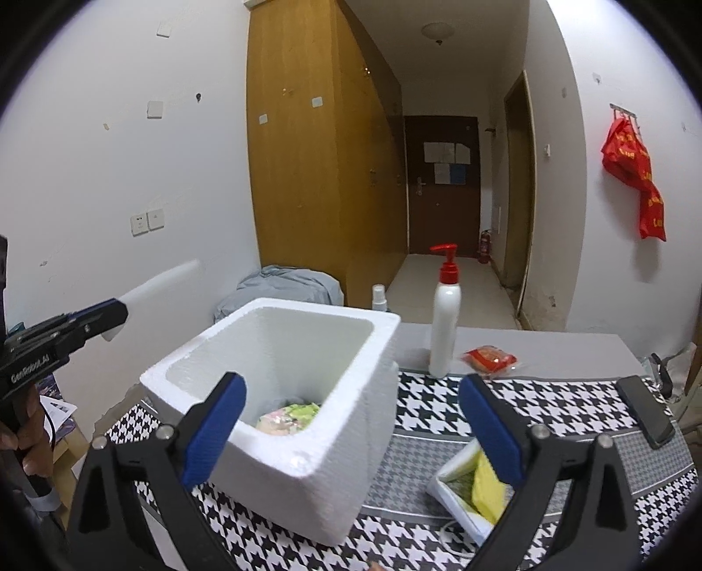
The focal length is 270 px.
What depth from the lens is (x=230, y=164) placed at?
128.9 cm

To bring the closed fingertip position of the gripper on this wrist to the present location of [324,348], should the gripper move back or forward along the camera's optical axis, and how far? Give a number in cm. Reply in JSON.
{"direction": "forward", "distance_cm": 15.1}

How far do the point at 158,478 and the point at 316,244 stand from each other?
1525 mm

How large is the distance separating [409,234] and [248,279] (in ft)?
9.17

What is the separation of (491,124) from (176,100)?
11.475ft

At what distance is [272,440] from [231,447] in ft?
0.09

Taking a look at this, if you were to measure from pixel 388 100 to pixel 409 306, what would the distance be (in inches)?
86.82

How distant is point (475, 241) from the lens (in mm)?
3508

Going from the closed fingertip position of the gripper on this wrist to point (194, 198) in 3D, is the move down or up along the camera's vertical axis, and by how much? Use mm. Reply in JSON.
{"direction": "up", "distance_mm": 536}

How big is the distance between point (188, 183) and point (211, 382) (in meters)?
1.23

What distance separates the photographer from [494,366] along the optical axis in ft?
1.20

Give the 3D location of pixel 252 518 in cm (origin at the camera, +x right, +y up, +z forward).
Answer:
(-10.2, -22.7, 19.4)

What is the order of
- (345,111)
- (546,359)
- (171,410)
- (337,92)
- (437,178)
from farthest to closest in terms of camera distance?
(437,178), (345,111), (337,92), (546,359), (171,410)

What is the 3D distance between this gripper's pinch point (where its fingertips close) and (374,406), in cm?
7.7

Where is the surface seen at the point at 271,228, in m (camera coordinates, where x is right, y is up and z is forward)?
(-0.495, 0.437, 1.572)

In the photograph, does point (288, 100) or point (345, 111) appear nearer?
point (288, 100)

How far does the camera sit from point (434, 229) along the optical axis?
11.975 ft

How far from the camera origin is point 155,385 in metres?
0.16

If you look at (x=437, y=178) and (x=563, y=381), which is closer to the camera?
(x=563, y=381)

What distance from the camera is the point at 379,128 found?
78.74 inches

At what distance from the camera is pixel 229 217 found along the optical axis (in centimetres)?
137.2

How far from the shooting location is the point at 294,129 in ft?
4.16

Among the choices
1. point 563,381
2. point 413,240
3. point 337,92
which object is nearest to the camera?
point 563,381

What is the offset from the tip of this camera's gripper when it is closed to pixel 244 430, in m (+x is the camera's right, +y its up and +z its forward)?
(-0.061, -0.037, 0.000)

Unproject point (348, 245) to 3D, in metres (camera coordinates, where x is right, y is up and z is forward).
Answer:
(-0.017, 0.315, 1.561)

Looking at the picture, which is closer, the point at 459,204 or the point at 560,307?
the point at 560,307

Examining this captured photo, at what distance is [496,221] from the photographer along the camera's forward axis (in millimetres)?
2946
